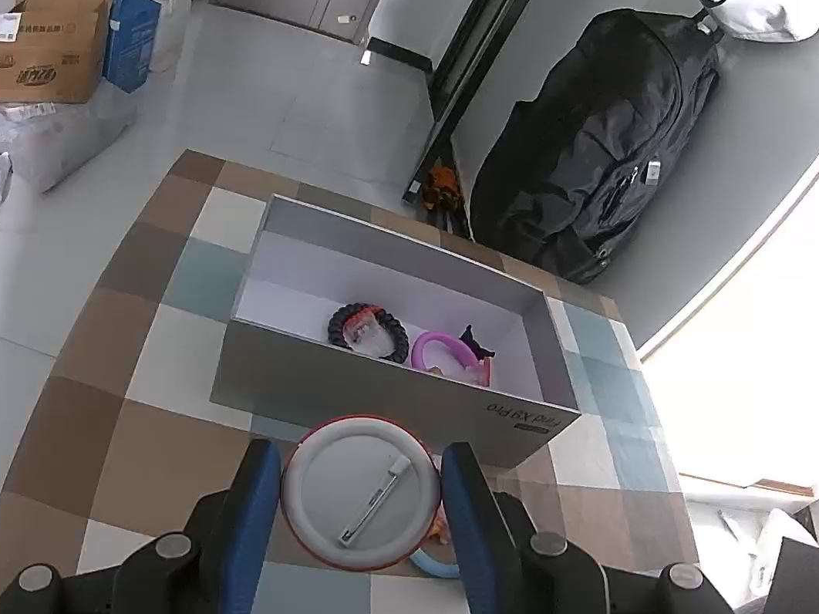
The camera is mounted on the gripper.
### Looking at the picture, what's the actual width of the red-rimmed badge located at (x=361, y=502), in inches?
1.6 in

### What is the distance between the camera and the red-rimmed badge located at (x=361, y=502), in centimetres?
11.5 cm

